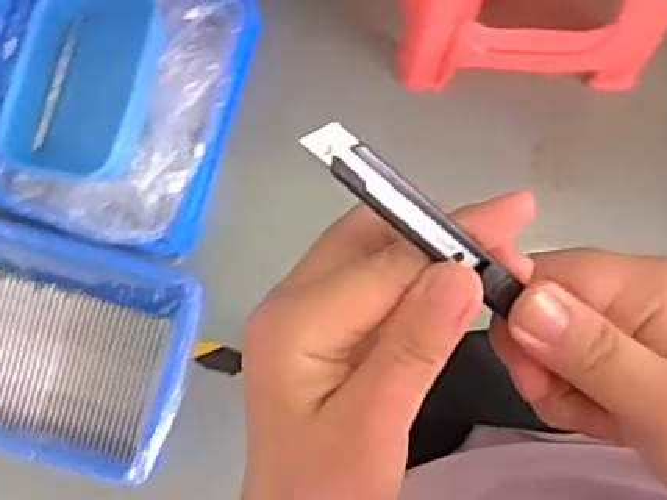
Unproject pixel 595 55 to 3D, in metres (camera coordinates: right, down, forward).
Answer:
(0.331, -0.246, 1.122)

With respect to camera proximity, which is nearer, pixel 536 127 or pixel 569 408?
pixel 569 408

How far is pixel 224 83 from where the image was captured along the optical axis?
124.2 cm

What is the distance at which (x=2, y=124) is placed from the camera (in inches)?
48.05

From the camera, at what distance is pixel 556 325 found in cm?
24.5

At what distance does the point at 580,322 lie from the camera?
0.247 m

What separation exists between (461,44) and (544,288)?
96.9 cm

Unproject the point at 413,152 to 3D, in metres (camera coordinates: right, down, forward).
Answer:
(0.120, -0.147, 1.331)

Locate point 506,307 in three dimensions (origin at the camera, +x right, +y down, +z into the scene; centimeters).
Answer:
(4.8, 1.6, 24.7)

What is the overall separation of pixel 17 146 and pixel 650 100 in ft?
2.936

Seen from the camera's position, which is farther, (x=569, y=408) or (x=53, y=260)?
(x=53, y=260)

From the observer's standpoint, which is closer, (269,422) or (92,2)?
(269,422)

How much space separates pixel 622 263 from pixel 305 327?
92 mm

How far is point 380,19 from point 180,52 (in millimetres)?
298

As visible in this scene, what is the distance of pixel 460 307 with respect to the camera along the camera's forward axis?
23.7 centimetres

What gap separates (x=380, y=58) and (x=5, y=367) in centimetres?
71.8

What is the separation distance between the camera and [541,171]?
128.8 cm

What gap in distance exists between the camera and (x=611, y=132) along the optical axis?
4.168 feet

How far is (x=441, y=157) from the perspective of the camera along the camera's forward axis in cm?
132.6

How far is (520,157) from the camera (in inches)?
50.84

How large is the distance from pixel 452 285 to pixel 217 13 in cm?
108.5
